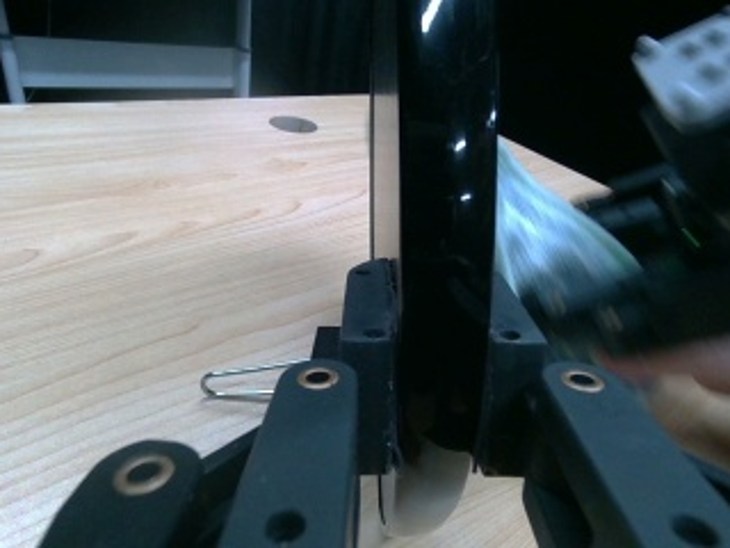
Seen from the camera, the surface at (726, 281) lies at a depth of 153 millimeters.
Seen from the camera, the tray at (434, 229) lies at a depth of 68 millimeters.
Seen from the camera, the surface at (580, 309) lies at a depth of 181 millimeters.
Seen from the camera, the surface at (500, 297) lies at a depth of 93 millimeters.
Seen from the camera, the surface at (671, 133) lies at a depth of 146 millimeters.
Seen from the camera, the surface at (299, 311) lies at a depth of 265 millimeters.
